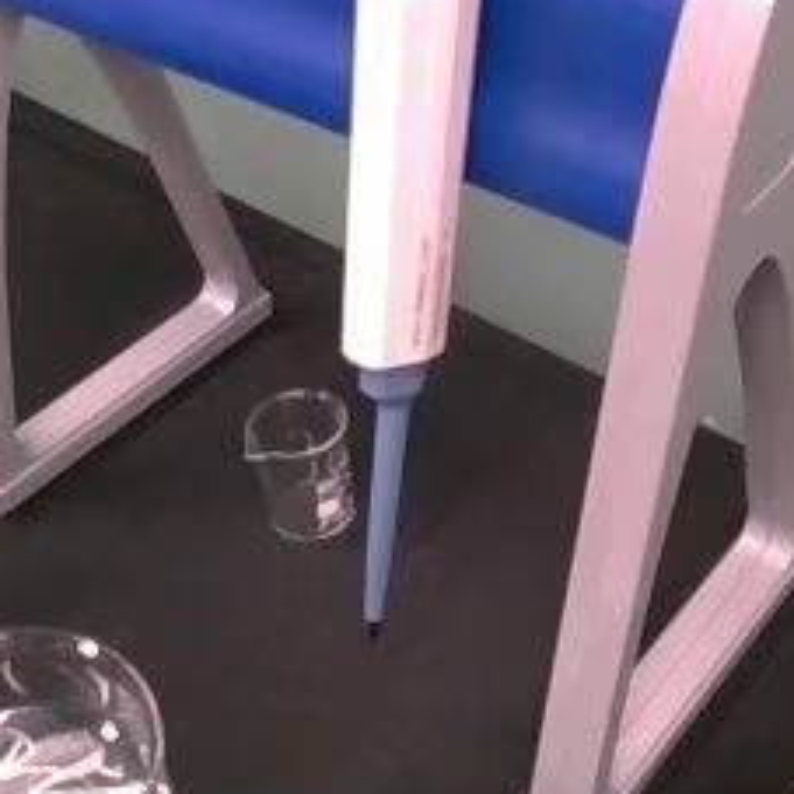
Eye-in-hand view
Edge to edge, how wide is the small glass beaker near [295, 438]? 3.6 cm
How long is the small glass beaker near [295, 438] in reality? 6.0 cm
